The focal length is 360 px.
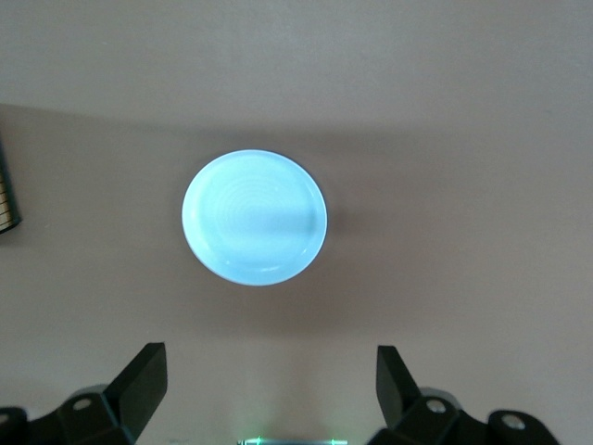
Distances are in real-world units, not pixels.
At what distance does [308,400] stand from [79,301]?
38.7 cm

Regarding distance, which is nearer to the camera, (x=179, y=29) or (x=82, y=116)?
(x=179, y=29)

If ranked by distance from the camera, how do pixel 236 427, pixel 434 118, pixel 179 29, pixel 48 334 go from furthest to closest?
pixel 236 427, pixel 48 334, pixel 434 118, pixel 179 29

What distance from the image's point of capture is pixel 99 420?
100 mm

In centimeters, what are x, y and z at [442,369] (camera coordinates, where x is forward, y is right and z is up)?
(56.4, 22.7, -23.0)

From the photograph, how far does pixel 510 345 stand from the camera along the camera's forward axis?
0.546m

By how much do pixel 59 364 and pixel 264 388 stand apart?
327mm

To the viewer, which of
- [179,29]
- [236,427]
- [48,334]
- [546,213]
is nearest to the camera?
[179,29]

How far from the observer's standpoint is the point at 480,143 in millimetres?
438

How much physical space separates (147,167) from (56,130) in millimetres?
116

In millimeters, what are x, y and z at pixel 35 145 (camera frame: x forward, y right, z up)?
(442, -328, 98)

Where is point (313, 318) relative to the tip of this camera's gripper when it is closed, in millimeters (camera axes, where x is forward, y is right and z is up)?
(367, 33, -80)

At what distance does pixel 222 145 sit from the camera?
1.449ft

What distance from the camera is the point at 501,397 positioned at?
58.3 centimetres

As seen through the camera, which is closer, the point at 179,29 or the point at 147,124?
the point at 179,29

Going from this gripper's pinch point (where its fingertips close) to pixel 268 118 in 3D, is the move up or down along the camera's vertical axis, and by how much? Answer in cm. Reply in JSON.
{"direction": "up", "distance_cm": 18.7}

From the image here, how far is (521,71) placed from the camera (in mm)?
409

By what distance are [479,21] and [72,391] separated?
781mm

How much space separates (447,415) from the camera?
10.0 cm

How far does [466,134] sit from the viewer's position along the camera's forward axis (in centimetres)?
43.5

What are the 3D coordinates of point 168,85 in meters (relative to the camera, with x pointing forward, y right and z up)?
(0.417, -0.153, 0.162)

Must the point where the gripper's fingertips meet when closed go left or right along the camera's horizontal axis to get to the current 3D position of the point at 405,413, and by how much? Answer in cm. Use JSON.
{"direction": "right", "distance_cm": 4.4}

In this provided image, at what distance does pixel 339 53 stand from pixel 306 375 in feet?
1.524

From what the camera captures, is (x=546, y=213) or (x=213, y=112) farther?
(x=546, y=213)

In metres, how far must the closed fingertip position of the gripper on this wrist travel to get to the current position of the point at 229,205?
0.325

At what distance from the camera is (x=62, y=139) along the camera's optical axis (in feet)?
1.443

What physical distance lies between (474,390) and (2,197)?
0.743 metres
